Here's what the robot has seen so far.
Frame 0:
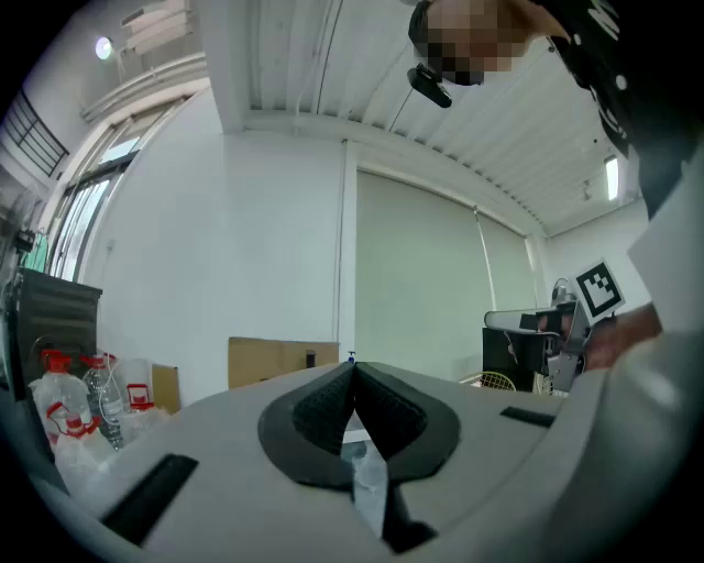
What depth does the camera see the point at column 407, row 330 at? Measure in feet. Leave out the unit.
4.3

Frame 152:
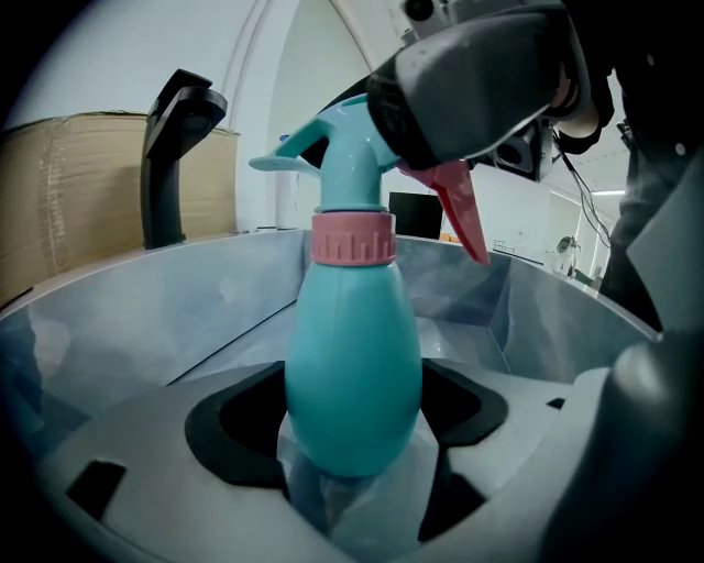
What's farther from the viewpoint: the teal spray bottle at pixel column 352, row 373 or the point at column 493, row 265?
point at column 493, row 265

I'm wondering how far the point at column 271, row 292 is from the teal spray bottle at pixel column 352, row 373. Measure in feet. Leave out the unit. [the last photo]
0.8

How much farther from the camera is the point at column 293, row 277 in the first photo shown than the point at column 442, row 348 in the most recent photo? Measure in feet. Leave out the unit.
2.5

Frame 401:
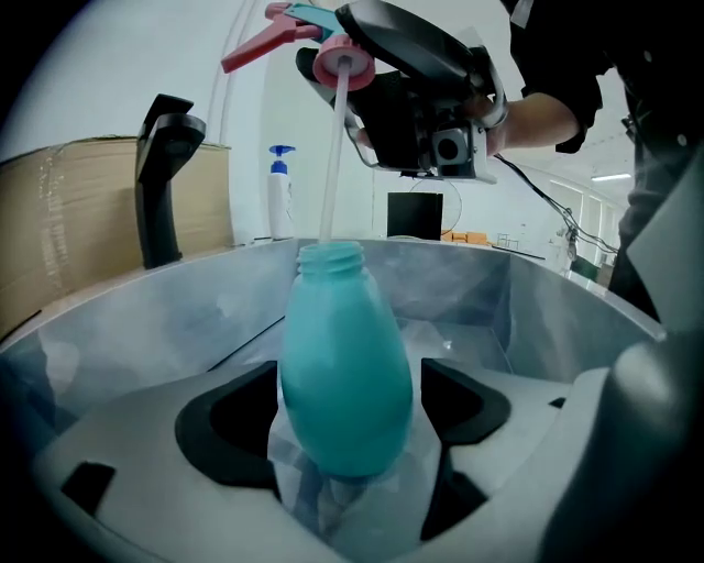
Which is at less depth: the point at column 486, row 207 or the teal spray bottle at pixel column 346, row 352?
teal spray bottle at pixel column 346, row 352

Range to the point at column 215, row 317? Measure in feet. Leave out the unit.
0.6

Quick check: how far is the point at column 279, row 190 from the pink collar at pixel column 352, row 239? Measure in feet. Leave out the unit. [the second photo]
0.9

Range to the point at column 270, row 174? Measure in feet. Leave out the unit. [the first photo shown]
3.6

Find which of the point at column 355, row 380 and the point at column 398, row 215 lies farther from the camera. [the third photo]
point at column 398, row 215

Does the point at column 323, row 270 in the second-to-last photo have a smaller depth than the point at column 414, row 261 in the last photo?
Yes.

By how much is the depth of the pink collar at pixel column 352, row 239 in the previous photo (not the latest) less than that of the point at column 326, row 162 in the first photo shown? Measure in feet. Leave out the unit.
3.9

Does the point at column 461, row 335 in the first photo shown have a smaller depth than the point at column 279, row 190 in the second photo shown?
No.

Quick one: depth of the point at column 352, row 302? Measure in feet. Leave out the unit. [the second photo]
0.2

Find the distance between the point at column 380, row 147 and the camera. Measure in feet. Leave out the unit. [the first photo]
4.7

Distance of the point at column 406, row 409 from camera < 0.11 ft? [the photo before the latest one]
No.

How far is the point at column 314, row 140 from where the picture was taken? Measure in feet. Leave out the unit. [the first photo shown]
4.2

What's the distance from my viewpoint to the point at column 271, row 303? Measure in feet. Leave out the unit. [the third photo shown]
0.9

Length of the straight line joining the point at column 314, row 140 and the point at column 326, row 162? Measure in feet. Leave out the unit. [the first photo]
1.1

